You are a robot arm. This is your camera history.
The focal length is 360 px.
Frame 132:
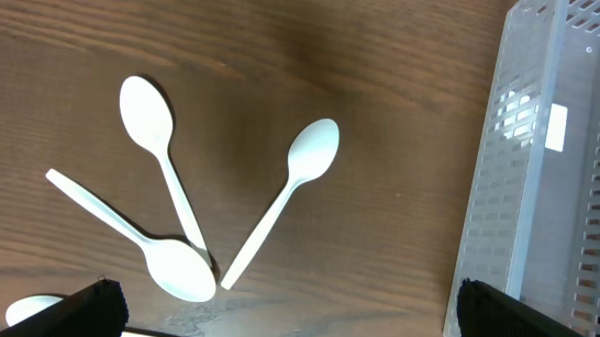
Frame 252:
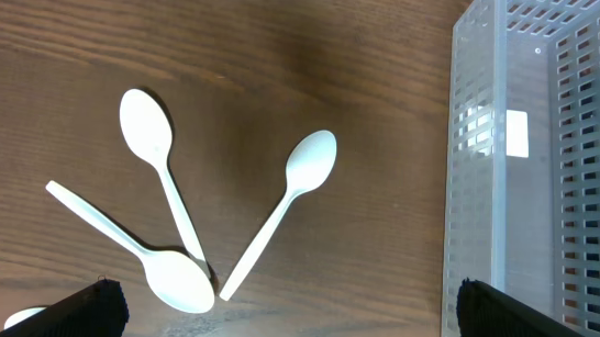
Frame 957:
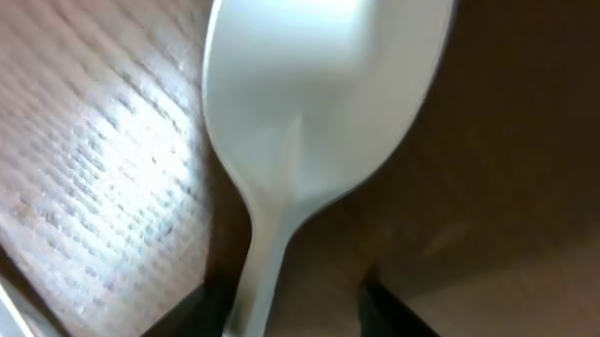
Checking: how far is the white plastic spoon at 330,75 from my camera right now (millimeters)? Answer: 67 millimetres
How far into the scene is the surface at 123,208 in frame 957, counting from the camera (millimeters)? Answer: 81 millimetres
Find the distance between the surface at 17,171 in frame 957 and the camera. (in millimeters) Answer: 76 millimetres
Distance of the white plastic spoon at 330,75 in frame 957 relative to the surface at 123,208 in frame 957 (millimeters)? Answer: 56 millimetres
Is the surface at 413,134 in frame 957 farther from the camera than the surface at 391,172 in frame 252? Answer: no
